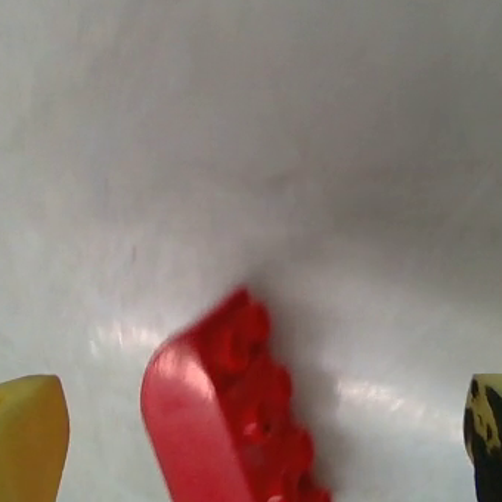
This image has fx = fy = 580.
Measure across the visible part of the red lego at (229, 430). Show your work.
Actual span ≈ 3.3 cm
Edge pixels: (158, 456), (290, 409)
Apparent span = √((290 - 158)² + (456 - 409)²) = 140 px
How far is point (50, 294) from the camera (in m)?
0.164
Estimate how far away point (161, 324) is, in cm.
15.4
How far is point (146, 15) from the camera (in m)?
0.145
